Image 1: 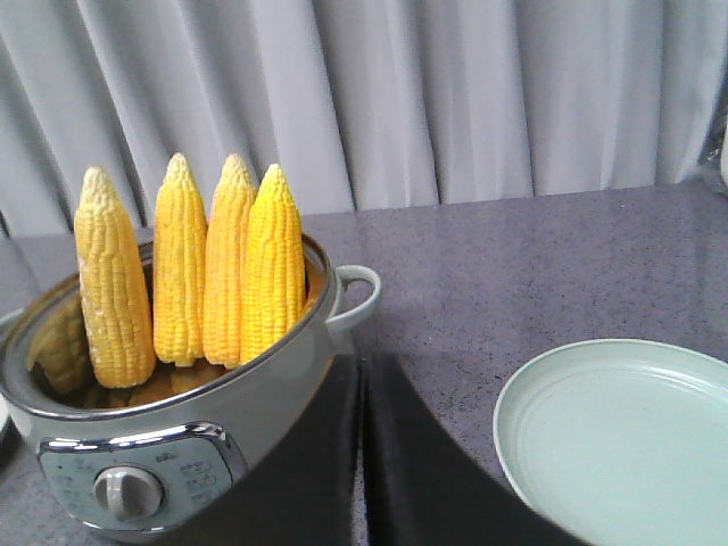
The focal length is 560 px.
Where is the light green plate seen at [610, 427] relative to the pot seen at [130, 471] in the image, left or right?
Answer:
right
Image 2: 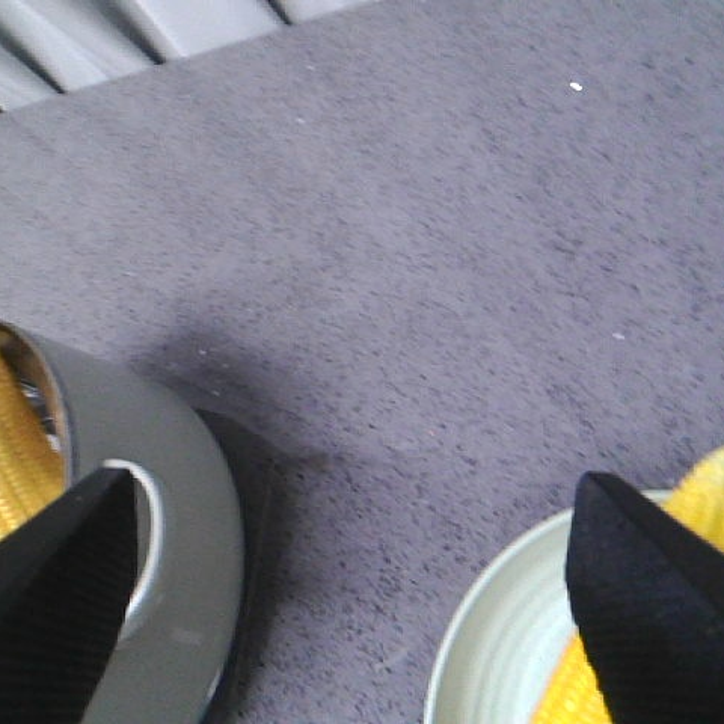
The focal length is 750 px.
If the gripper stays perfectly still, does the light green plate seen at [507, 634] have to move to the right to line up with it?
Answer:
no
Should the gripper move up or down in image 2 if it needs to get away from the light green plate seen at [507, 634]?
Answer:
up
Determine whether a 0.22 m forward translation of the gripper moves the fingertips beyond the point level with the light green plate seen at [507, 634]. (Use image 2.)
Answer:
yes
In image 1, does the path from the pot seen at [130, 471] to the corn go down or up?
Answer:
up
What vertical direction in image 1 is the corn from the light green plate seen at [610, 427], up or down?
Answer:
up
